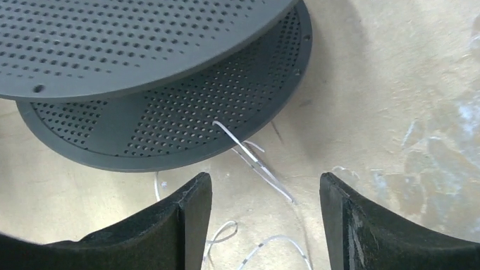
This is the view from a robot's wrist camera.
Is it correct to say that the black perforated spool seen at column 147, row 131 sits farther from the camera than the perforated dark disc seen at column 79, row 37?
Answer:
Yes
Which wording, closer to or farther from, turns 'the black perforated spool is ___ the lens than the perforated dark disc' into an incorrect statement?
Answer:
Closer to
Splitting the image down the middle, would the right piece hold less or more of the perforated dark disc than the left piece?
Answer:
Less
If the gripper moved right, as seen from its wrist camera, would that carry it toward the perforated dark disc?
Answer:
No
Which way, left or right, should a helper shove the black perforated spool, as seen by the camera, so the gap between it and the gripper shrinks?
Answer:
Right
